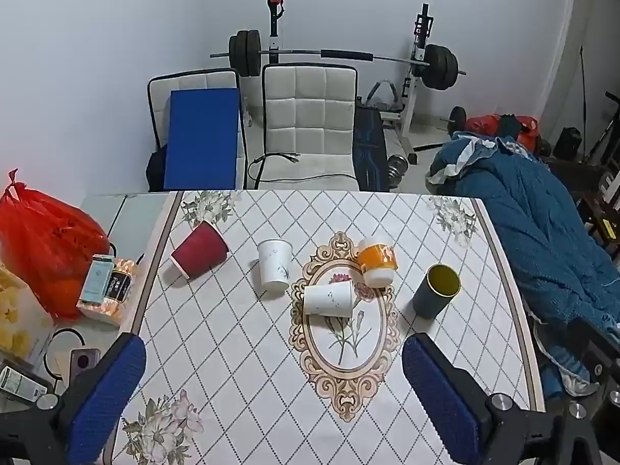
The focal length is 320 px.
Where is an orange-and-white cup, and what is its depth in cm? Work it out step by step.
Location: (376, 256)
Edges: (371, 237), (383, 287)
Span in pixels = √((383 - 371)² + (287 - 237)²) = 51 px
True span ≈ 10.6 cm
Depth = focal length × true span / span in pixels = 320 × 10.6 / 51 = 66.5 cm
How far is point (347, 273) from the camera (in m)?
0.663
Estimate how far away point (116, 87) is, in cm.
93.8
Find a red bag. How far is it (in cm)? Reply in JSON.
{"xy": [48, 240], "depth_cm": 54.5}
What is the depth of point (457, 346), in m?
0.537
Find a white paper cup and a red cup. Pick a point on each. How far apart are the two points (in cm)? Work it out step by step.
White paper cup: pixel (274, 251), depth ≈ 62.6 cm
Red cup: pixel (205, 249), depth ≈ 64.1 cm
Gap in the image plane ≈ 14.1 cm
Depth gap = 64.1 - 62.6 = 1.5 cm
Straight-line distance = √(gap in the image plane² + depth gap²) = √(14.1² + 1.5²) = 14.2 cm
